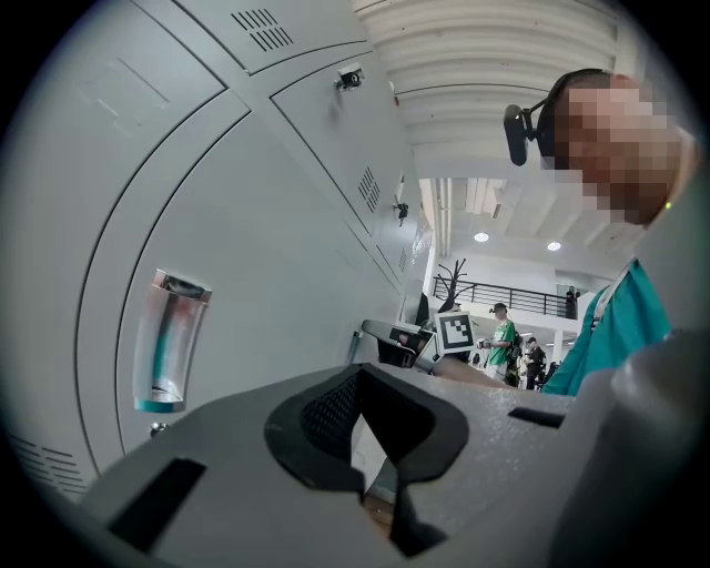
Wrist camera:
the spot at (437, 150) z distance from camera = 1157 mm.
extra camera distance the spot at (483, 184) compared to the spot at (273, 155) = 3301 mm.
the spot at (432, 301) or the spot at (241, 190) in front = The spot at (241, 190).
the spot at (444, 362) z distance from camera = 237 mm.
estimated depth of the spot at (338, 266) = 246 mm.
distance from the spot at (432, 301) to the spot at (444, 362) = 7117 mm.
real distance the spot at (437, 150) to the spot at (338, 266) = 1631 mm.
